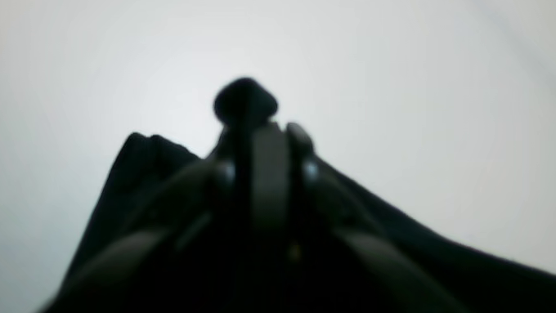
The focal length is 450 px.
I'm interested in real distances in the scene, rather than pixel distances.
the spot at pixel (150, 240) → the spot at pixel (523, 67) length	26.5 cm
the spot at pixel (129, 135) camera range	19.1 cm
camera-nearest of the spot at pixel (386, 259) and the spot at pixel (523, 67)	The spot at pixel (386, 259)
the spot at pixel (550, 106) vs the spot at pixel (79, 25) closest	The spot at pixel (79, 25)
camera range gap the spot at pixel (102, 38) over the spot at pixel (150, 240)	12.7 cm
